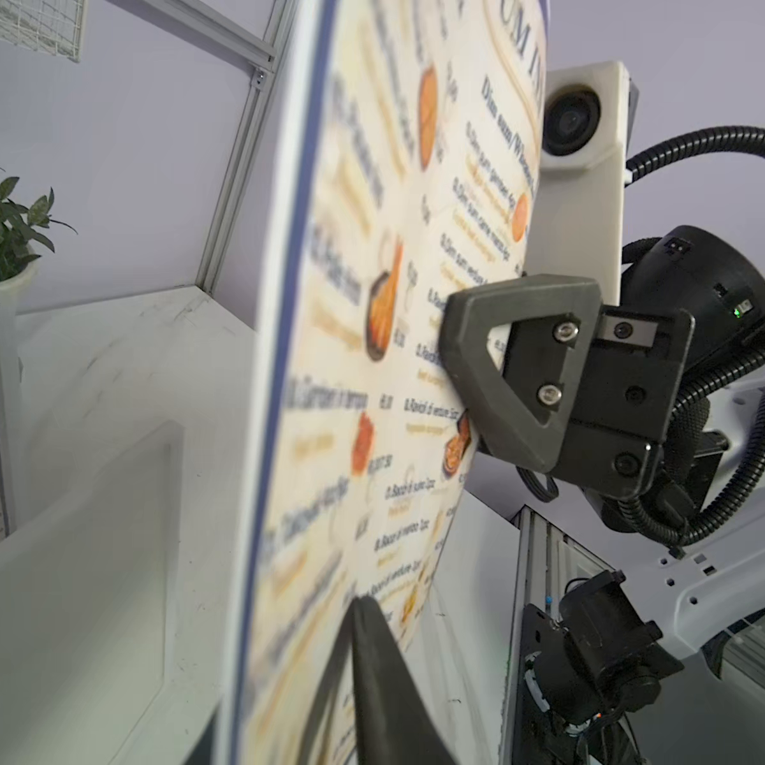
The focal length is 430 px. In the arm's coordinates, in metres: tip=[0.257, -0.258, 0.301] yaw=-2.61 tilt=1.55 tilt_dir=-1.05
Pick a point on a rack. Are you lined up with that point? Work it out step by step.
Rack: pixel (56, 583)
Where the gripper would land if lowered vertically: (327, 619)
Gap right in the picture ≈ -0.077 m
Gap up in the picture ≈ 0.060 m
Picture right, in the arm's axes = (cos(yaw), sin(yaw)) = (cos(-2.61), sin(-2.61)) = (-0.862, -0.507)
Picture up, in the arm's axes = (-sin(yaw), cos(yaw)) = (0.507, -0.862)
Move = gap right * picture right + gap up * picture up = -0.077 * (-0.862, -0.507) + 0.060 * (0.507, -0.862) = (0.097, -0.013) m
Goal = tip + move = (0.257, -0.258) + (0.097, -0.013) = (0.354, -0.271) m
Distance to move = sqrt(0.097^2 + (-0.013)^2) = 0.098 m
Lined up (within 0.02 m)? 0.098 >= 0.02, so no
